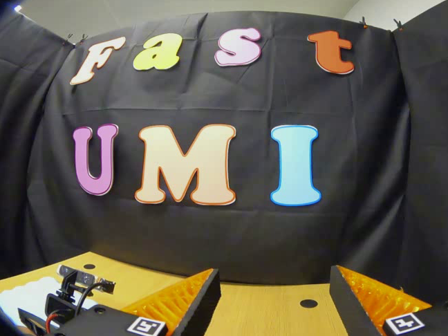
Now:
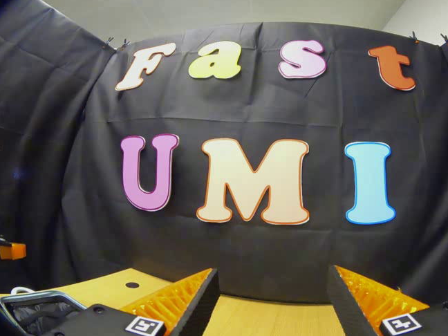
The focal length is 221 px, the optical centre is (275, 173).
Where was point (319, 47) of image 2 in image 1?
[257, 34]
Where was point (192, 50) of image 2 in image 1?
[139, 43]
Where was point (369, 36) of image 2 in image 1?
[312, 22]
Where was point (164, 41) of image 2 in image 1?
[116, 35]
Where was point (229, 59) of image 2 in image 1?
[169, 51]
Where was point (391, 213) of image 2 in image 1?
[317, 195]
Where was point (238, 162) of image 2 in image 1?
[170, 147]
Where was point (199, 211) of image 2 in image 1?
[137, 194]
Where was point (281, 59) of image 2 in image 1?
[218, 47]
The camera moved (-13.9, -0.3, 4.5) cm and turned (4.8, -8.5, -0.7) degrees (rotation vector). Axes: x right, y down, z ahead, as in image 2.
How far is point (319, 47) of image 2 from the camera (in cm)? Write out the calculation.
In image 1: (257, 34)
Lens distortion: too large to triangulate
Depth by eye ~ 80.2 cm
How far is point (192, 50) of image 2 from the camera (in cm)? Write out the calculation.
In image 1: (139, 43)
Lens distortion: too large to triangulate
Depth by eye ~ 84.4 cm
